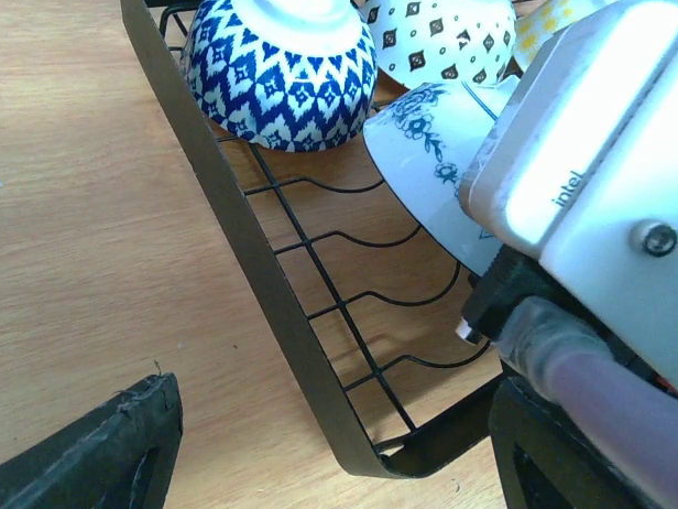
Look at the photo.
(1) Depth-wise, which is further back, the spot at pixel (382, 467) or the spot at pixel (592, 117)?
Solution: I think the spot at pixel (382, 467).
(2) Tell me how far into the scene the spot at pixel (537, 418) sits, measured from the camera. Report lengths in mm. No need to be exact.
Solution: 74 mm, roughly.
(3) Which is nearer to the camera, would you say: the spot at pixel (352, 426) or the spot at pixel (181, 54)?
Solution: The closer one is the spot at pixel (352, 426).
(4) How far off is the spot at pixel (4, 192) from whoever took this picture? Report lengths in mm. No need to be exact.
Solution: I'd say 207 mm.
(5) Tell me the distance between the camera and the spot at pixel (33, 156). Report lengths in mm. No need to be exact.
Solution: Approximately 219 mm.
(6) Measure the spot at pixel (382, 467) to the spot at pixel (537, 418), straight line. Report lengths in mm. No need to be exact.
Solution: Straight line: 76 mm.
